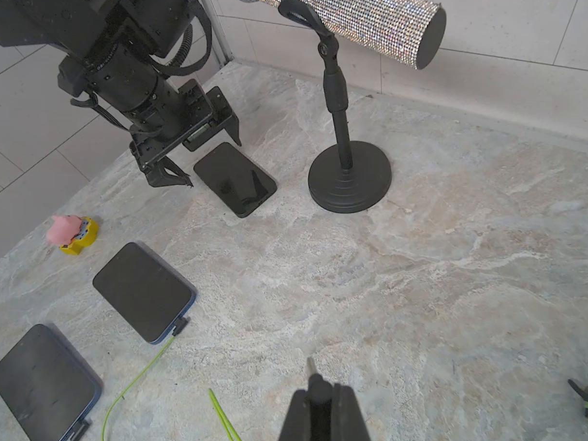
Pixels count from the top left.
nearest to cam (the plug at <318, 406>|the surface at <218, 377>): The plug at <318, 406>
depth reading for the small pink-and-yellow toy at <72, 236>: 0.509m
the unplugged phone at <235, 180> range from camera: 0.504m
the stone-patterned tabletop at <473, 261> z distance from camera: 0.342m
